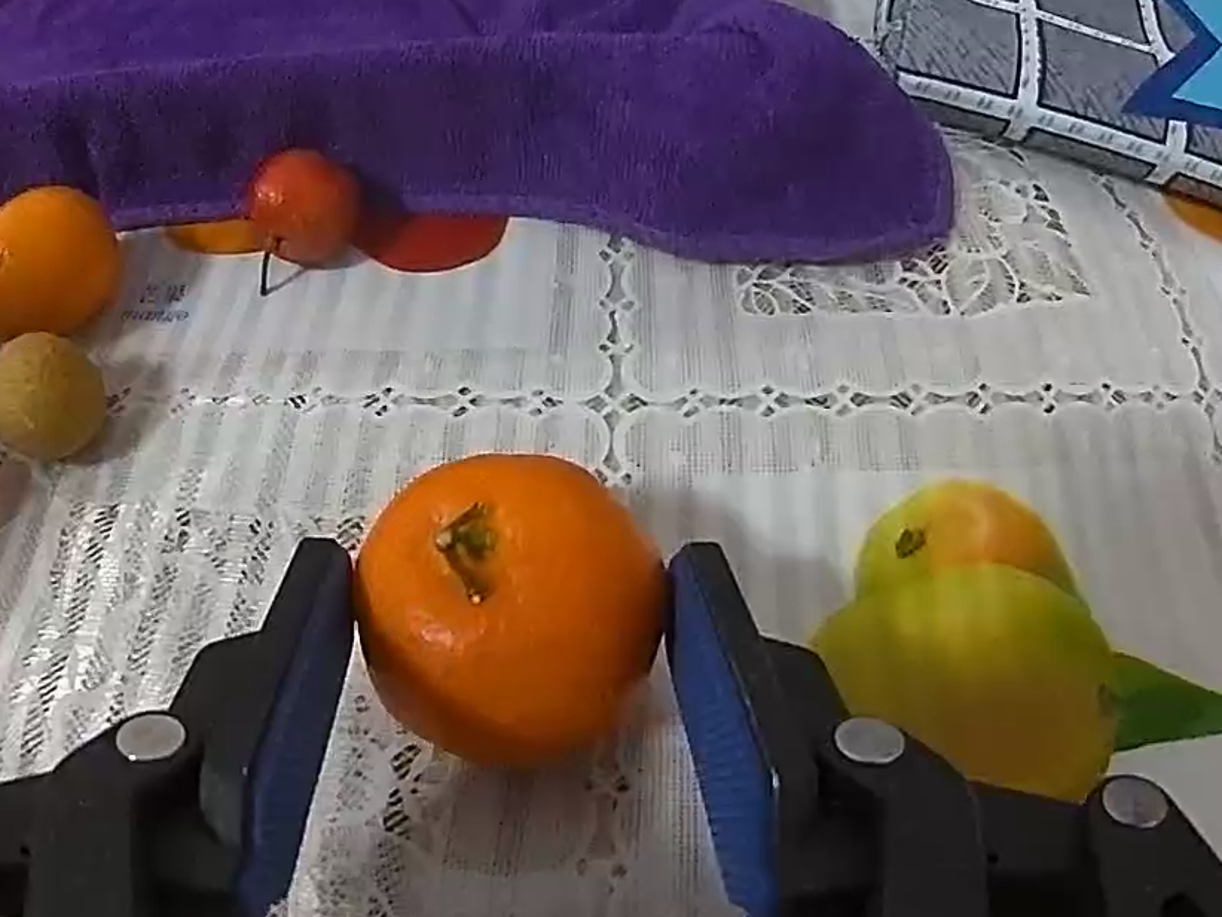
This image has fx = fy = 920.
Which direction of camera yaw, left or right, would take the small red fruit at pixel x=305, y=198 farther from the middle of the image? Right
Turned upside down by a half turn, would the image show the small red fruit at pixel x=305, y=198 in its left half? No
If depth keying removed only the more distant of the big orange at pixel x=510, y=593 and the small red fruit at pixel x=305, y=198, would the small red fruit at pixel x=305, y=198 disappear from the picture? Yes
